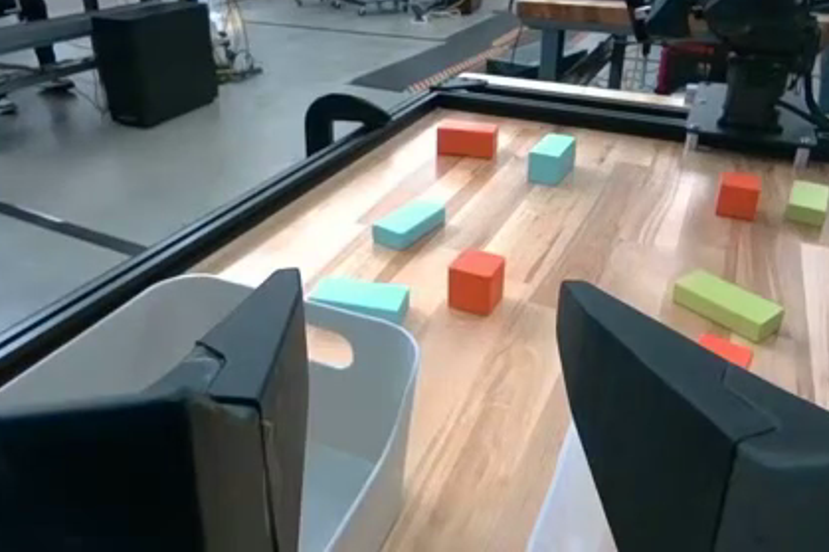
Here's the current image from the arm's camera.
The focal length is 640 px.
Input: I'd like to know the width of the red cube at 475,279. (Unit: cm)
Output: about 3.6 centimeters
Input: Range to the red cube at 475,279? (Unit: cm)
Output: about 41.3 centimeters
